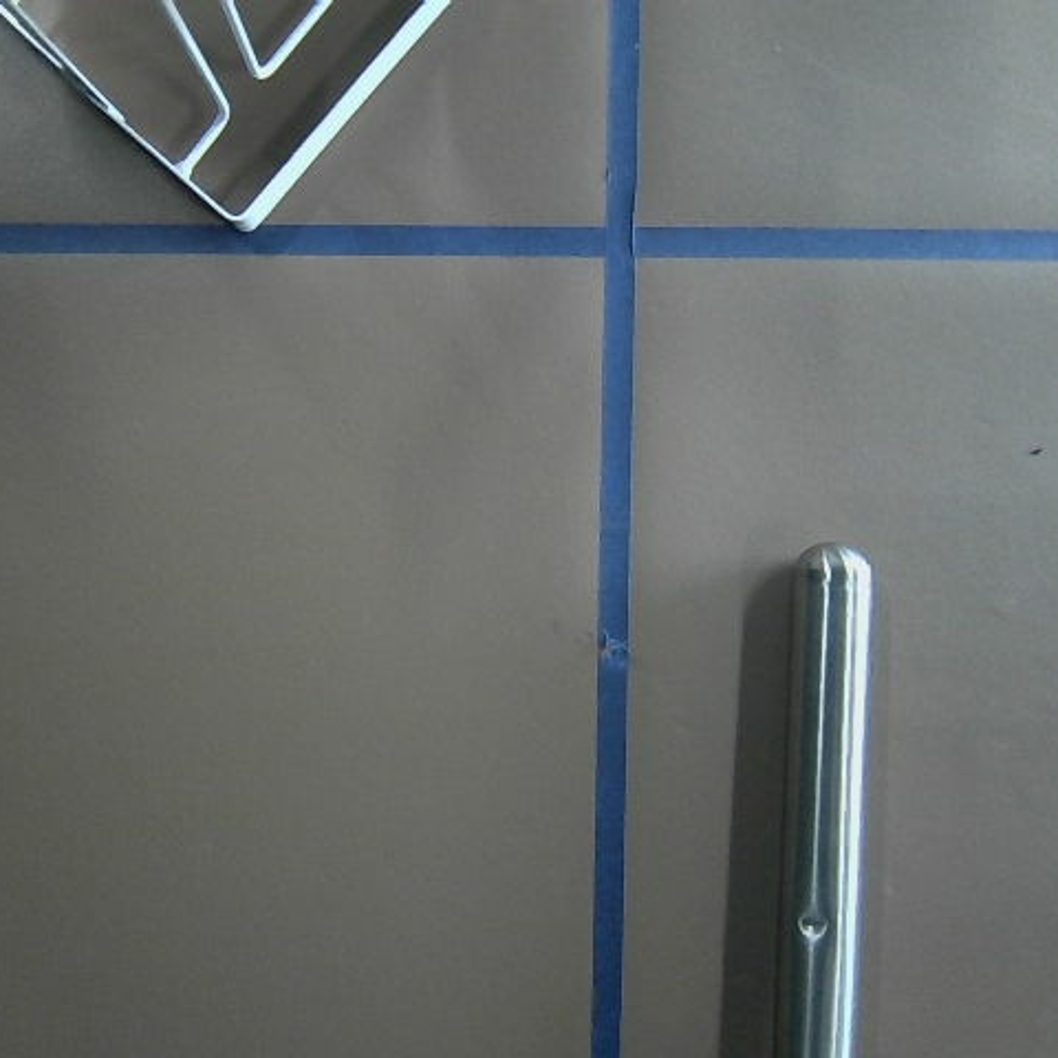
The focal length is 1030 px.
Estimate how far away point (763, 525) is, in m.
0.336
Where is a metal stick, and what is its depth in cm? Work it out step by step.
Location: (825, 816)
Opposite edges: (787, 800), (864, 803)
Size in pixels = √((864 − 787)² + (803 − 800)²) = 77 px
True size ≈ 2.4 cm
Distance = focal length × true size / size in pixels = 1030 × 2.4 / 77 = 32.1 cm
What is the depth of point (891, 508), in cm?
33.5
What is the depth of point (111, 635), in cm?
34.1
